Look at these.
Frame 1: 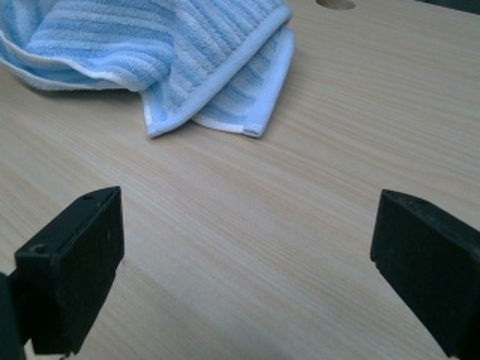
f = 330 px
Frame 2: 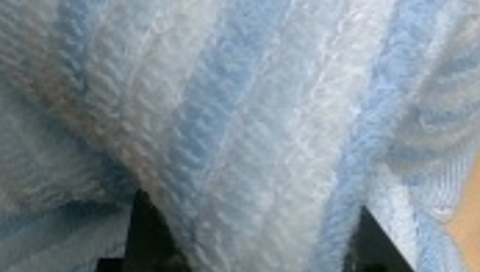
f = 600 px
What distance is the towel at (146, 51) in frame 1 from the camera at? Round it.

The depth is 22 cm.

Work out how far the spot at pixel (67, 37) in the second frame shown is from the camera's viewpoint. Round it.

Roughly 9 cm.

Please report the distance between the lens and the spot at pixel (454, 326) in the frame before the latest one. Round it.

Around 7 cm.

